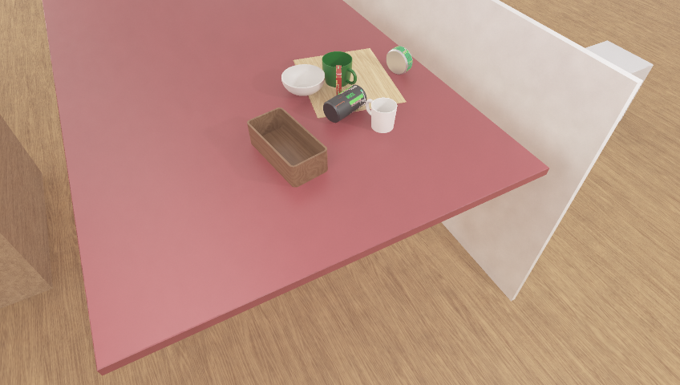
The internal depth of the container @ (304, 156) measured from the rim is 0.06 m.
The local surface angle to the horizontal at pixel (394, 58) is 90 deg.
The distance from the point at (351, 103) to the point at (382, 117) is 0.11 m.
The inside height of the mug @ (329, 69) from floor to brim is 0.07 m.
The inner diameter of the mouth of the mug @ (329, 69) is 0.09 m.
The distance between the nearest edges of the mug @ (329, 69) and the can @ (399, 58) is 0.13 m.
